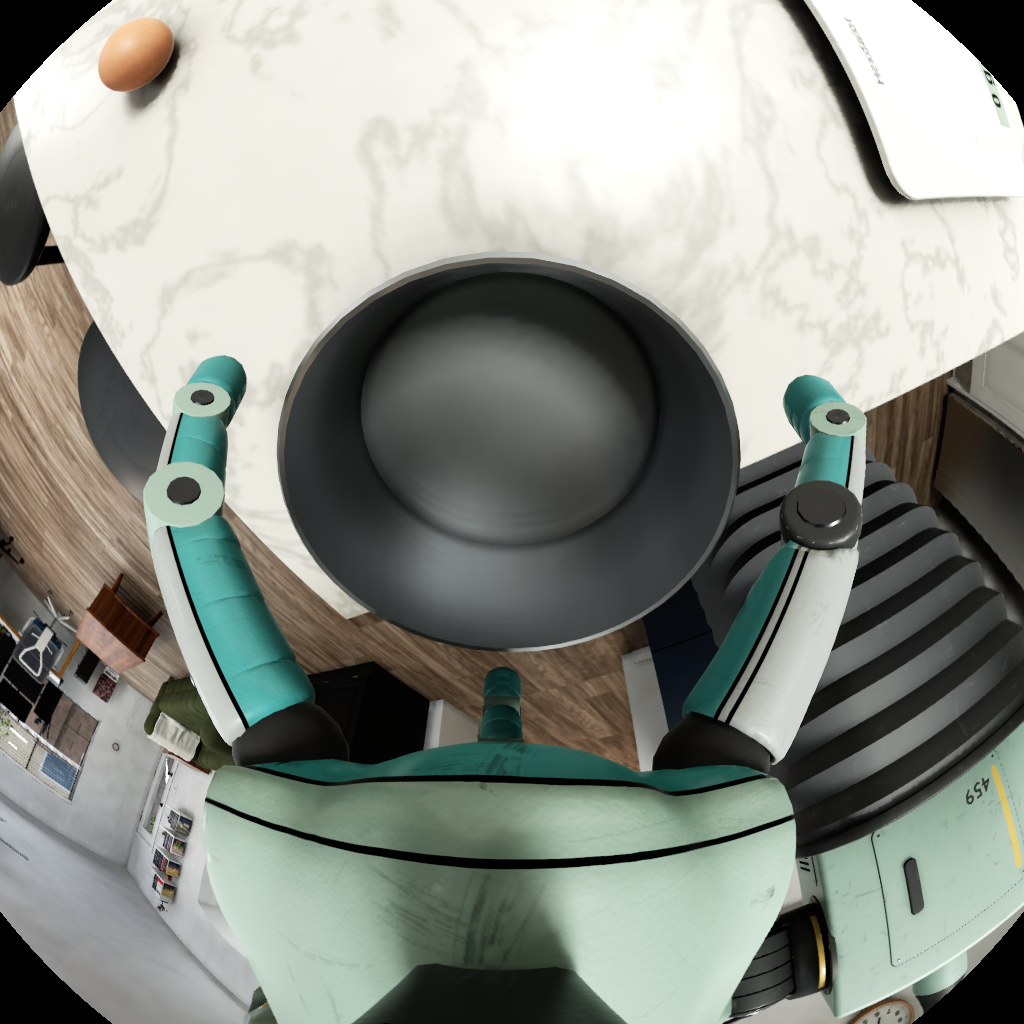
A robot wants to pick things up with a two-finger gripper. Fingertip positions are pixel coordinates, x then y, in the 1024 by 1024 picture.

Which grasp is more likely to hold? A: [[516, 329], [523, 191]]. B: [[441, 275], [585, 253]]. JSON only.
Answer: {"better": "A", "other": "too_narrow"}

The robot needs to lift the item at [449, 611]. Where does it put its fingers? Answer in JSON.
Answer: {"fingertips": [[527, 191], [552, 338]]}

